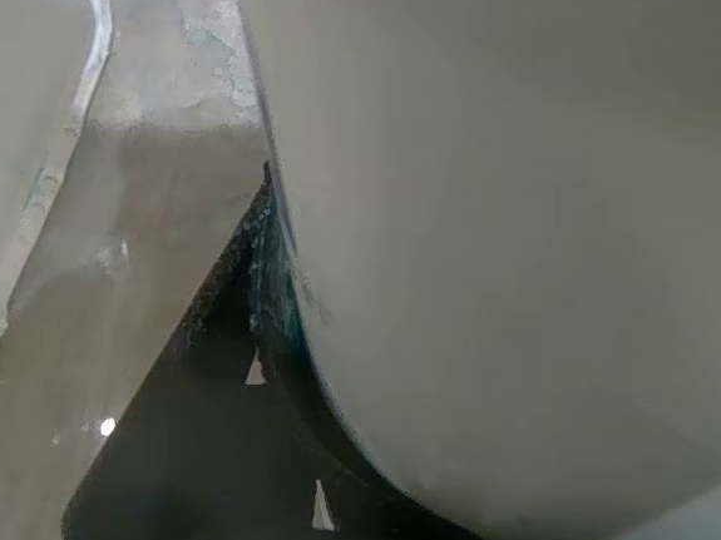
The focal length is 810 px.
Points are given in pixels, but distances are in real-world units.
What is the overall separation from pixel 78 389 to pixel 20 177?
2.39 inches

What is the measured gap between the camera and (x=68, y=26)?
235 millimetres

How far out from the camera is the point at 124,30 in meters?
0.248

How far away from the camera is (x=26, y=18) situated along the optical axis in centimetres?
22.0

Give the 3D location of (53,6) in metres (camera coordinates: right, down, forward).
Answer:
(-0.085, -0.074, 0.228)

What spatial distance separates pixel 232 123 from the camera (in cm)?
24.4

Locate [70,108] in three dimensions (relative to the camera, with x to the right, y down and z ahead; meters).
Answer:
(-0.085, -0.048, 0.244)

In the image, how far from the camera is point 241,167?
0.242 meters

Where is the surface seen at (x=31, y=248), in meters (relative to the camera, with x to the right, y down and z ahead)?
(-0.091, -0.007, 0.235)

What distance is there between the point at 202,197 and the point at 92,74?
0.167 ft

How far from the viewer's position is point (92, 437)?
226 mm

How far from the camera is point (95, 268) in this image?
234mm

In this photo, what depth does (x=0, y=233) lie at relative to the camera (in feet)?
0.758

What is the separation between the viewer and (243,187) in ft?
0.788
